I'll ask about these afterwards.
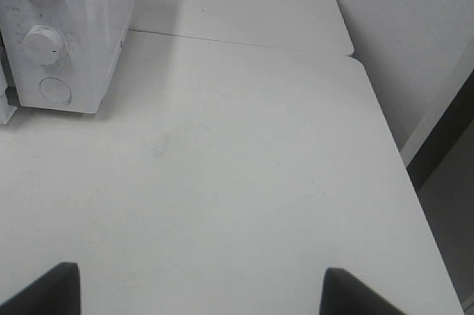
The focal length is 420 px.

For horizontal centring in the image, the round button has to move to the right.
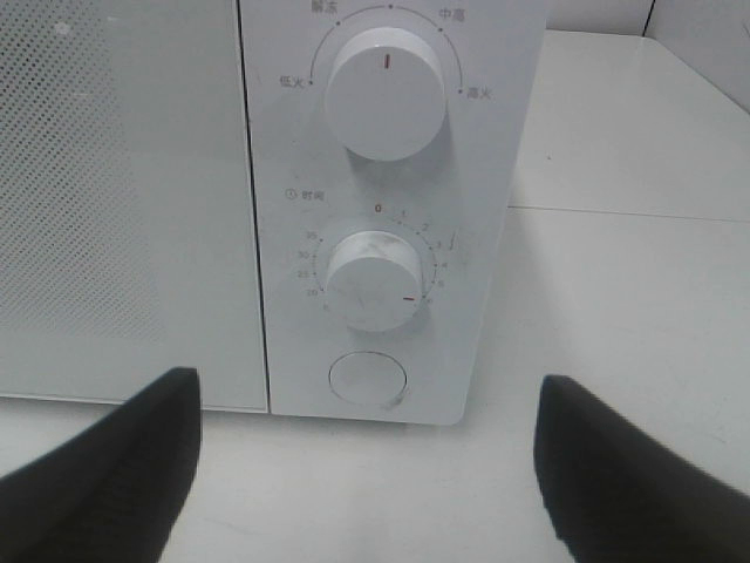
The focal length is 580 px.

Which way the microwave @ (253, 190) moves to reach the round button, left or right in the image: right.
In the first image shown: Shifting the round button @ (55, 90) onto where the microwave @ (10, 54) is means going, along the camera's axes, 1.5 in left, 1.2 in up and 1.2 in back.
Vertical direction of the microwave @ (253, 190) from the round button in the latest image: down
